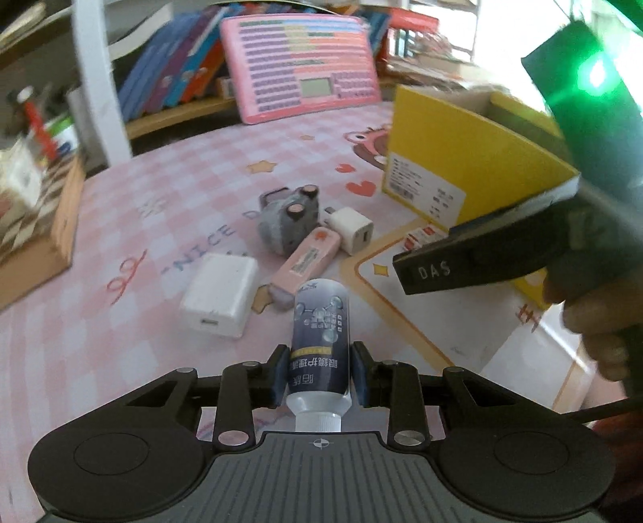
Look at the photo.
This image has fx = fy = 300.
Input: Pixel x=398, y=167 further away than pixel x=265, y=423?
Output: yes
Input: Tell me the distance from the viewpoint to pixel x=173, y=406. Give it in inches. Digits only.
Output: 2.7
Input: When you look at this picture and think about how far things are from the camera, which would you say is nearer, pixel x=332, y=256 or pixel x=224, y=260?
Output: pixel x=224, y=260
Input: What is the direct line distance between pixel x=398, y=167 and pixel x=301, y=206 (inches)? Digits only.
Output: 5.0
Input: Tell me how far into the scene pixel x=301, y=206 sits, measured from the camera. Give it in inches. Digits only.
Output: 8.8
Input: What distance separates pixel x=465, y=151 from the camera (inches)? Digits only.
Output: 8.5
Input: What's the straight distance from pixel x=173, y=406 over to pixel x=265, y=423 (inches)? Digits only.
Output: 4.1
